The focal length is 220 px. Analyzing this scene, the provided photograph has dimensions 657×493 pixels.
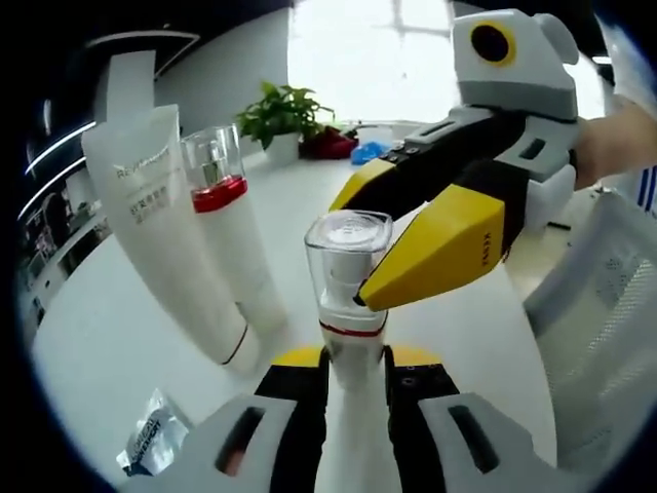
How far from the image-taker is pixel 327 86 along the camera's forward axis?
167.9 centimetres

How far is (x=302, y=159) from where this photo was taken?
0.865 m

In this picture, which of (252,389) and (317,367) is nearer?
(317,367)

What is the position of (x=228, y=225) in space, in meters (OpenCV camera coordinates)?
(-0.073, -0.017, 0.115)

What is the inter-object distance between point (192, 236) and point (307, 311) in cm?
13.1

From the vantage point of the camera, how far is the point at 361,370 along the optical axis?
103mm

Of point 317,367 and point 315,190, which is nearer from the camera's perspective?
point 317,367

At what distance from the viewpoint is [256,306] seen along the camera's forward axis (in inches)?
5.87

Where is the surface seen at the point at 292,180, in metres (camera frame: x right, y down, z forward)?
(-0.165, -0.208, 0.583)

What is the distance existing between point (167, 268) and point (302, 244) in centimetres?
22.0

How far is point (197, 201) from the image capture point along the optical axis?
0.103m

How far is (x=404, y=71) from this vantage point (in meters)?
1.483

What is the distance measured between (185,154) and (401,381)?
154mm

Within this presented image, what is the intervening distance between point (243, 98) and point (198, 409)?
268.2 centimetres

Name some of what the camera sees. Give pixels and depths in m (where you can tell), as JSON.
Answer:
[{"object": "clear cap", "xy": [346, 247]}, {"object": "potted plant", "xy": [282, 114], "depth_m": 0.633}, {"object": "white pump bottle", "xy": [231, 231], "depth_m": 0.118}, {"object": "white table", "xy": [114, 340]}, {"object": "white tube", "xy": [164, 226], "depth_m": 0.073}, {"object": "grey mesh chair", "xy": [601, 318]}]

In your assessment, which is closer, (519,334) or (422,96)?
(519,334)

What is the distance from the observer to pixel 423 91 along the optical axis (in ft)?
5.185

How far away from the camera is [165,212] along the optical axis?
73 millimetres
